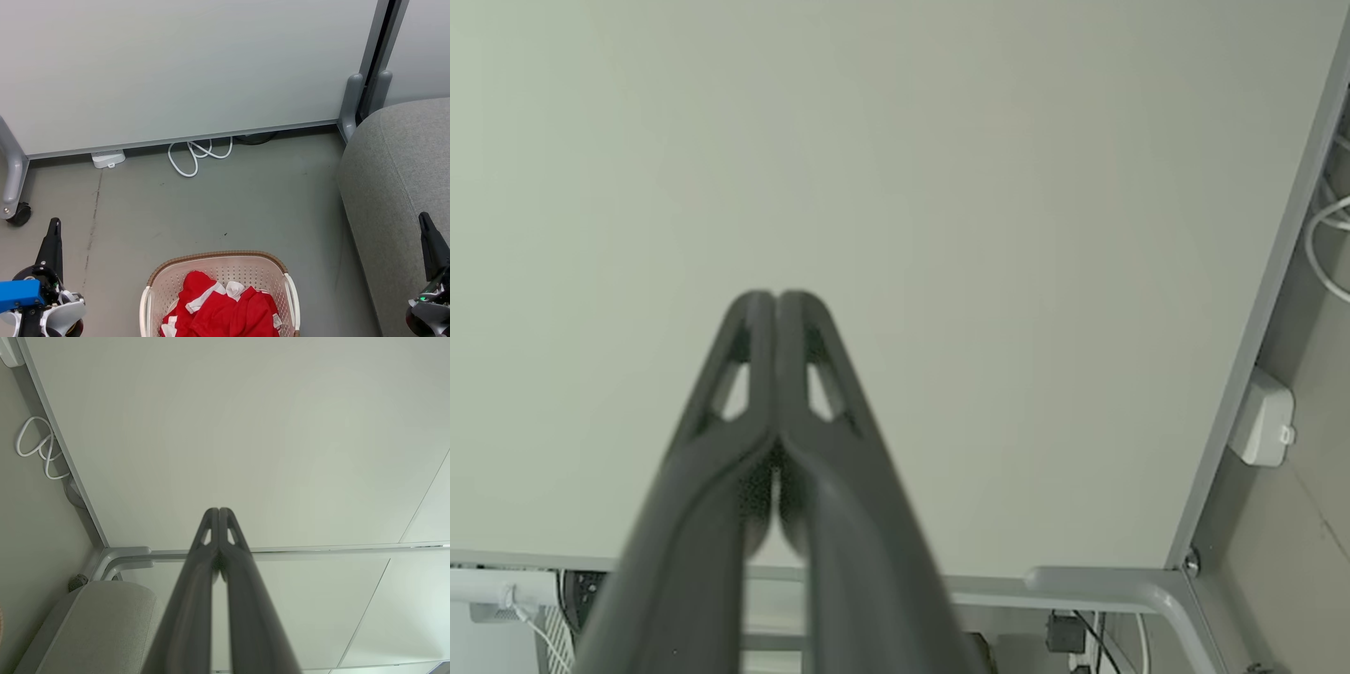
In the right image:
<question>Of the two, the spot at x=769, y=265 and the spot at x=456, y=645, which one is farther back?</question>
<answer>My answer is the spot at x=456, y=645.</answer>
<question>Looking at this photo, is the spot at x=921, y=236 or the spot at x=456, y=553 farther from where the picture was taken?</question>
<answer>It's the spot at x=456, y=553.</answer>
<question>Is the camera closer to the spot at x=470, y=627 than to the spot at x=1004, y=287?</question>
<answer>no</answer>
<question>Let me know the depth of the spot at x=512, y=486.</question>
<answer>That's 0.912 m.</answer>
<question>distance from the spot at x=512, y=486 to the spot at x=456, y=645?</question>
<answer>Around 0.527 m.</answer>
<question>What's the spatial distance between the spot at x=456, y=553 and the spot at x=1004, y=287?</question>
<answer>Roughly 0.748 m.</answer>
